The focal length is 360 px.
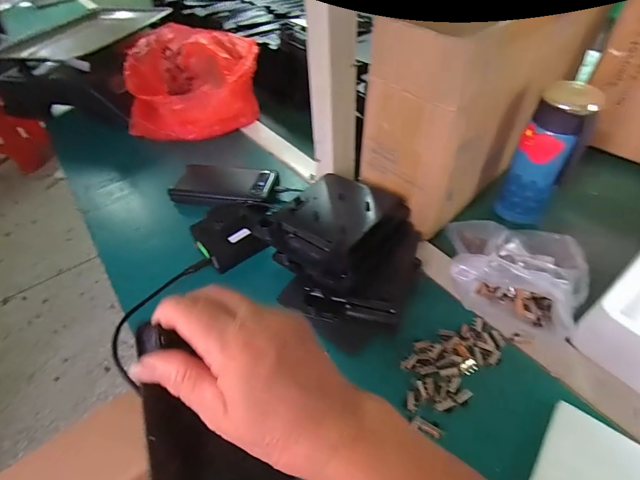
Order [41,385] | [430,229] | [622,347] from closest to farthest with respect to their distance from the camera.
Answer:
[622,347], [430,229], [41,385]

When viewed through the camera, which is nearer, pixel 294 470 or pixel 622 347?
pixel 294 470

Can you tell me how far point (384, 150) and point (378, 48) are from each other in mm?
106

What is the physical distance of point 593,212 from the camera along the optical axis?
0.479 meters

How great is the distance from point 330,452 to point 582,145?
40.5cm

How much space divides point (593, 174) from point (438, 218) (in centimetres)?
31.8

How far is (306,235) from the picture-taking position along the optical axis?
15.26 inches

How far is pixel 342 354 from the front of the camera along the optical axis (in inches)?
14.15

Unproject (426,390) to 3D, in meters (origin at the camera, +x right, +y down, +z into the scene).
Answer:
(0.097, 0.137, 0.325)

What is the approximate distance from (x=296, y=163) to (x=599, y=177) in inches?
18.57

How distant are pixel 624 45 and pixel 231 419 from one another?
64.0 cm

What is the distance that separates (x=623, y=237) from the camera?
428 mm

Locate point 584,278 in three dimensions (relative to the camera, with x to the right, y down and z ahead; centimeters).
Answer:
(27.1, 4.0, 36.8)

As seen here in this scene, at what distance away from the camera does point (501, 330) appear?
365 millimetres

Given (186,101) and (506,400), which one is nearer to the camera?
(506,400)

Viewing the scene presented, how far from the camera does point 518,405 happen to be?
0.314 meters

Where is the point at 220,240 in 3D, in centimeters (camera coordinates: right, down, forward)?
(-12.2, 0.1, 43.8)

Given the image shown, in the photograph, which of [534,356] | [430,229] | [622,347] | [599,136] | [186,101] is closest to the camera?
[622,347]

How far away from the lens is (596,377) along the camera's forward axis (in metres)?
0.328

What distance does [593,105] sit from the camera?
0.376m

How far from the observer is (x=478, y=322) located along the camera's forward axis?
0.366 m

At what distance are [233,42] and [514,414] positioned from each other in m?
0.747
